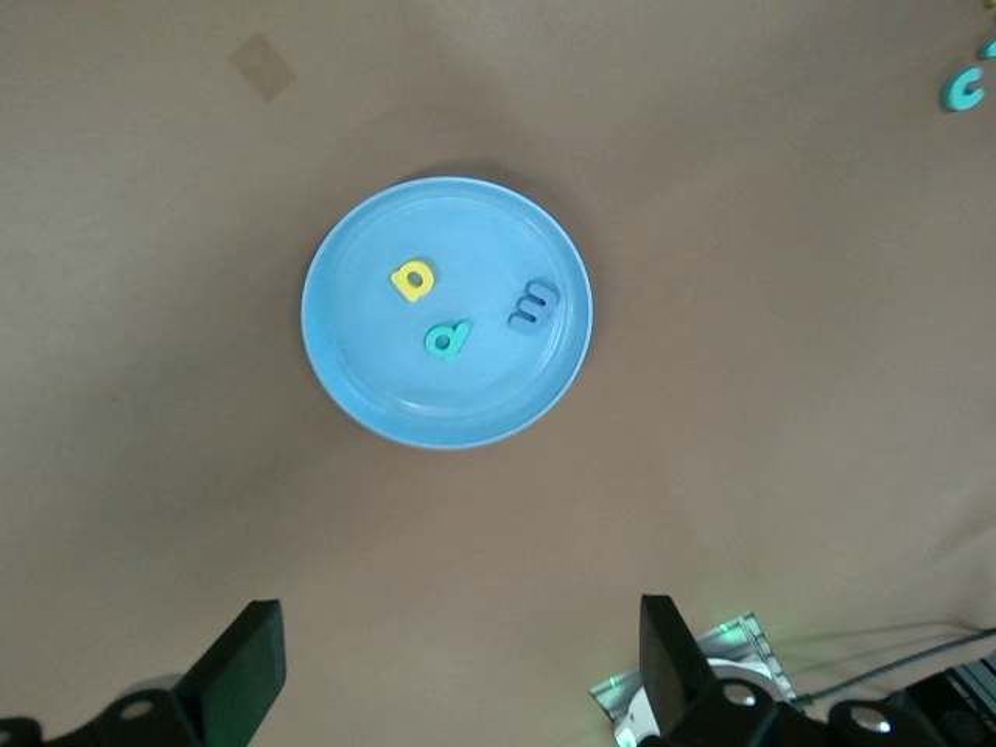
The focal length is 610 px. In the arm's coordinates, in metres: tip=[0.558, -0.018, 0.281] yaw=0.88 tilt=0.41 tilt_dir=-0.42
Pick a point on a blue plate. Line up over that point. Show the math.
Blue plate: pixel (447, 299)
Where the gripper would land: (437, 279)
Offset right in the picture ≈ 0.006 m
Offset up in the picture ≈ -0.015 m
Picture right, in the arm's axes = (cos(yaw), sin(yaw)) = (cos(0.88), sin(0.88)) = (0.637, 0.771)
Picture up, in the arm's axes = (-sin(yaw), cos(yaw)) = (-0.771, 0.637)
Move = offset right × picture right + offset up × picture up = 0.006 × (0.637, 0.771) + (-0.015) × (-0.771, 0.637) = (0.015, -0.005) m
Target = tip + move = (0.558, -0.018) + (0.015, -0.005) = (0.573, -0.023) m
Length of the move = √(0.015² + (-0.005)²) = 0.016 m
Lined up to begin with (within 0.02 m)? 0.016 < 0.02, so yes
